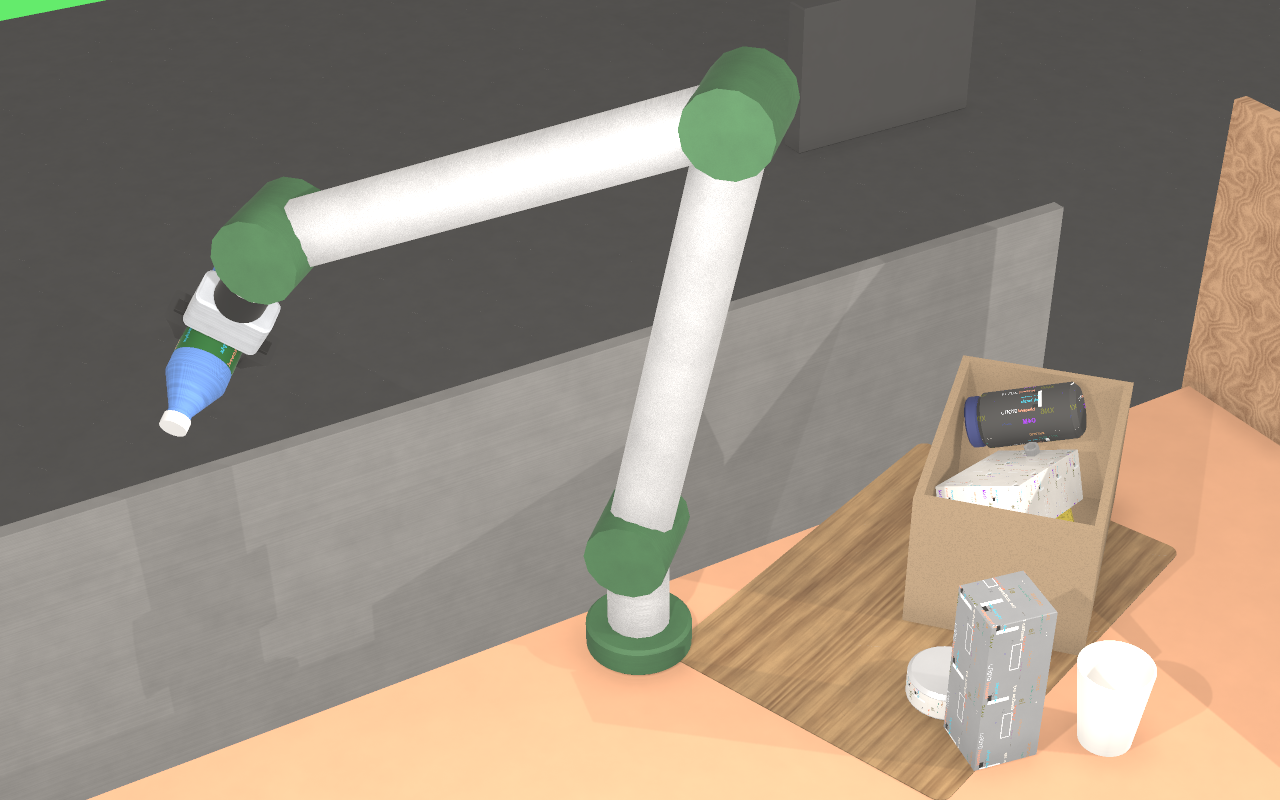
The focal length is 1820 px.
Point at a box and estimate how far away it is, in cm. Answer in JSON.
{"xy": [999, 669], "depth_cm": 177.5}
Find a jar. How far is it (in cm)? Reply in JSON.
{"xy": [1025, 415], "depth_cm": 210.5}
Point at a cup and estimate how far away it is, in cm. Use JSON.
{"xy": [1112, 695], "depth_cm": 180.3}
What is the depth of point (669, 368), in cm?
176.3
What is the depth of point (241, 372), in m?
3.989
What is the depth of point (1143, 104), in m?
5.090
